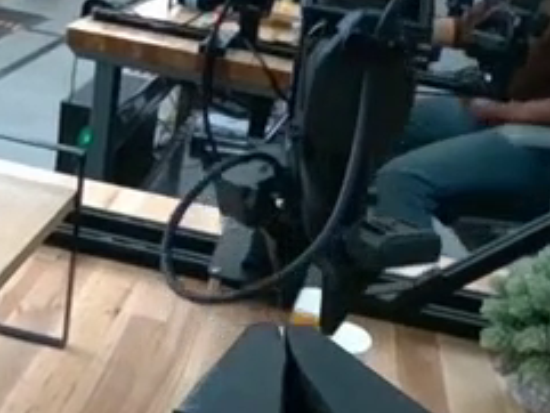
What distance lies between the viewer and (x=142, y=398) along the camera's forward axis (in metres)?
0.591

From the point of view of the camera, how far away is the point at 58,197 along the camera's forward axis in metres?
0.558

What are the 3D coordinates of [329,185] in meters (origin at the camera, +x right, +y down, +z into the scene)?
(0.036, -0.013, 0.505)

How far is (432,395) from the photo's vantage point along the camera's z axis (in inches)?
26.50

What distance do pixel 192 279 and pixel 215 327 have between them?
8.8 cm

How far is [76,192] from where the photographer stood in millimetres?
575

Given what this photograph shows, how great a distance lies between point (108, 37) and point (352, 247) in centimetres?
139.1

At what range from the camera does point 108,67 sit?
185.2cm

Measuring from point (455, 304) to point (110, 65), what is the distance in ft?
4.233

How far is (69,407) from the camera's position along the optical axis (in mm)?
562

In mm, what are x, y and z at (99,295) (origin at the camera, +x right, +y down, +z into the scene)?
(-173, 88, 715)

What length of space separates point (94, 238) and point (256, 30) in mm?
1150

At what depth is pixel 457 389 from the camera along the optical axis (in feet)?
2.259

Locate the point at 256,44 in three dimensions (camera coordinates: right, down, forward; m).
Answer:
(-0.047, -0.387, 1.790)

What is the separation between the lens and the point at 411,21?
0.473 meters

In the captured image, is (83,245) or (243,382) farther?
(83,245)

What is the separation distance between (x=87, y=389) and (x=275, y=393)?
1.784ft

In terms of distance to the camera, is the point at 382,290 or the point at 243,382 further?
the point at 382,290

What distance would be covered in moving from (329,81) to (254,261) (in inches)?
12.76

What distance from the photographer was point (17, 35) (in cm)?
459.5
